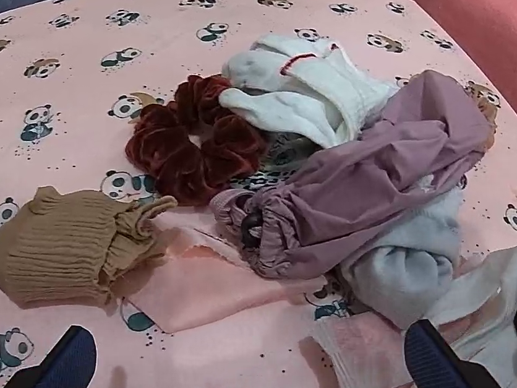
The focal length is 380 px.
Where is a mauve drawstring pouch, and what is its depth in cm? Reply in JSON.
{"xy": [373, 183], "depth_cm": 12.9}
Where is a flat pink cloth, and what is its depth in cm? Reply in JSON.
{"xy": [218, 294], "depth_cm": 16.4}
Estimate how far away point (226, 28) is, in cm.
29.8
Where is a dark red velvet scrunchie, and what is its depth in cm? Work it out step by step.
Pixel: (193, 152)
Opposite edges: (147, 173), (236, 114)
Apparent size = sqrt((236 - 147)^2 + (173 - 114)^2) = 107 px
True size: about 5.4 cm
Distance = focal length * true size / apparent size = 380 * 5.4 / 107 = 19.2 cm
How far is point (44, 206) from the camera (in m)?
0.16
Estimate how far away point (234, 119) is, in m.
0.18
